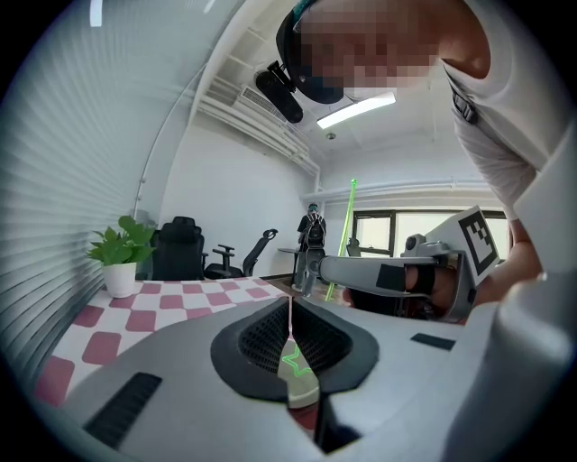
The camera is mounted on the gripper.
Depth comparison of pixel (348, 174) and pixel (315, 240): the farther is pixel (348, 174).
Depth comparison of pixel (306, 214) and pixel (384, 245): the farther is pixel (306, 214).
The segment joining pixel (277, 246) and pixel (315, 150) has a length of 2.4 m.
Pixel (315, 150) sits 2.9 m from the camera.
A string stretched from pixel (315, 240) to pixel (348, 174) would measure 1.9 m.
Pixel (277, 246) has a depth from the camera of 2.9 m.
